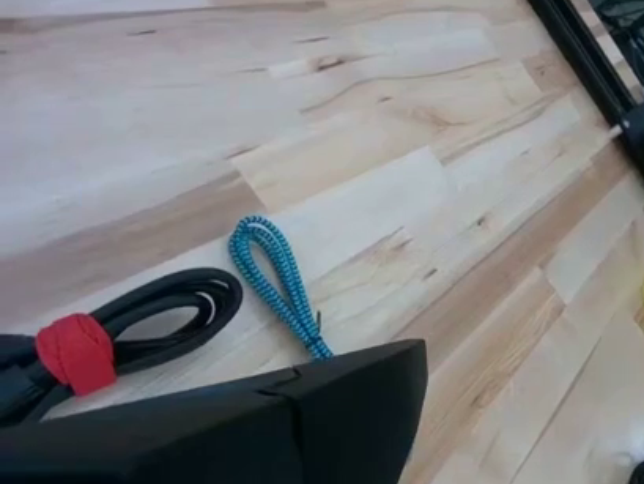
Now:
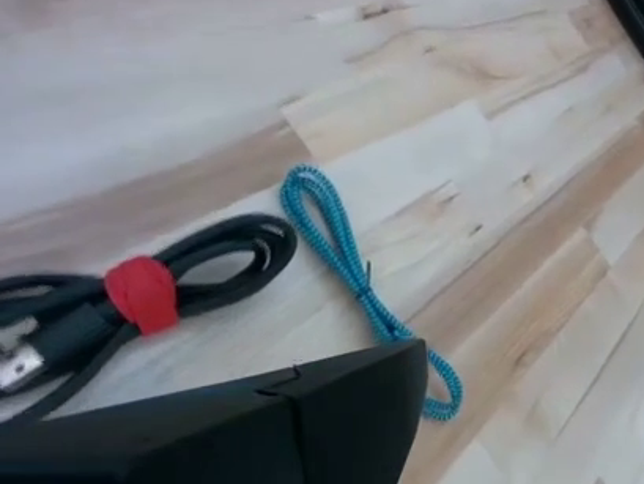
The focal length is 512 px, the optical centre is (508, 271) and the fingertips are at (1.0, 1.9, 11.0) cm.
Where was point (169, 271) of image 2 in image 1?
[106, 329]
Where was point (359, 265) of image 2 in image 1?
[309, 314]
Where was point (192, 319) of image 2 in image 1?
[130, 376]
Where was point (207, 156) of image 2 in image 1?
[151, 209]
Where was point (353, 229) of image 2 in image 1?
[303, 278]
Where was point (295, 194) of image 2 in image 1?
[244, 245]
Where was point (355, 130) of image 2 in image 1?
[307, 178]
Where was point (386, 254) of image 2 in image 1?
[338, 302]
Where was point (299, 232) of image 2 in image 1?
[247, 283]
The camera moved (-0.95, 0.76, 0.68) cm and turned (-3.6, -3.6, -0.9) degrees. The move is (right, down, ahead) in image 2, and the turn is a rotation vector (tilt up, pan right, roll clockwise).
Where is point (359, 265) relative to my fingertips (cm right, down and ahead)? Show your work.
In image 1: (309, 314)
Lens distortion: small
With the camera's turn undone = (309, 314) rotated by (3.6, 3.6, 0.9) degrees = (345, 278)
Disparity in x = 345 − 359 = -14 px
Pixels from centre = 345 − 508 = -163 px
Depth = (focal length × move right − pixels from centre × move ahead) ÷ disparity = (512 × (-0.95) − (-163) × 0.68) ÷ (-14) = (-486.4 − (-110.84)) ÷ (-14) = -375.56 ÷ (-14) = 26.8 cm
Right of the camera = (x − centre x) × depth ÷ focal length = (359 − 508) × 26.8 ÷ 512 = -7.8 cm
Down from the camera = (y − centre y) × depth ÷ focal length = (265 − 271) × 26.8 ÷ 512 = -0.3 cm
From the fingertips = (right, down, depth) − fingertips = (-7.8, -0.3, 26.8) − (1.0, 1.9, 11.0) = (-8.8, -2.2, 15.8) cm
Between the fingers? no
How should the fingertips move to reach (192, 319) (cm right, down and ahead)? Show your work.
In image 1: (130, 376)
Lens distortion: small, but the shift is too small to rely on once the turn is undone
Depth by eye ≈ 22.3 cm
Right of the camera = (x − centre x) × depth ÷ focal length = (192 − 508) × 22.3 ÷ 512 = -13.8 cm
Down from the camera = (y − centre y) × depth ÷ focal length = (319 − 271) × 22.3 ÷ 512 = 2.1 cm
From the fingertips = (right, down, depth) − fingertips = (-13.8, 2.1, 22.3) − (1.0, 1.9, 11.0) = (-14.8, 0.2, 11.3) cm
Between the fingers? no
